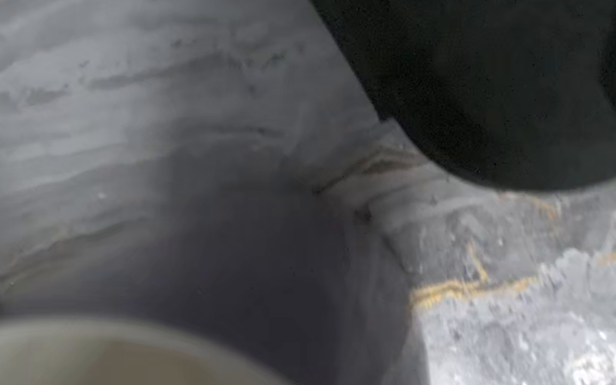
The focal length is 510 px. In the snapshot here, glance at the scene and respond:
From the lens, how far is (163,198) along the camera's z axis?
0.512 ft

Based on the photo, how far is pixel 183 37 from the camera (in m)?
0.144

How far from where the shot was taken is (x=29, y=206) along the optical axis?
6.56 inches

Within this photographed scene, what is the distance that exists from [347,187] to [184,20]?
2.35 inches

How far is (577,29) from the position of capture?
0.060 m

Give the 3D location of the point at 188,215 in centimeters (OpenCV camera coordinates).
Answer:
(-3.3, 0.6, 15.5)

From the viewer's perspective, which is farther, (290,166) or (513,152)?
(290,166)

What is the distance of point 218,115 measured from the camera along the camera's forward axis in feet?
0.480

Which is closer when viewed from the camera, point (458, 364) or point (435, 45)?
point (435, 45)

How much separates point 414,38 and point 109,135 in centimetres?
11.2

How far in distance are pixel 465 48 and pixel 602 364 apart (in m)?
0.117

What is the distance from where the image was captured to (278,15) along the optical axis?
136 mm

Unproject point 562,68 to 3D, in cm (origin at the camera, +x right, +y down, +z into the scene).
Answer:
(3.3, -1.5, 6.2)

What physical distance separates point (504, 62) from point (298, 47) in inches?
3.16

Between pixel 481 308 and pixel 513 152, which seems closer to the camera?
pixel 513 152

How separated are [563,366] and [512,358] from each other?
0.61 inches

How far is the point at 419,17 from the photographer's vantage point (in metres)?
0.066

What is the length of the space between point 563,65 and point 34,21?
0.141m

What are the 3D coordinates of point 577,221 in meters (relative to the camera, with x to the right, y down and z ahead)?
(0.074, 0.007, 0.129)

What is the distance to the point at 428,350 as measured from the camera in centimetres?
14.7

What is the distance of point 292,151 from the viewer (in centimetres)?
14.4
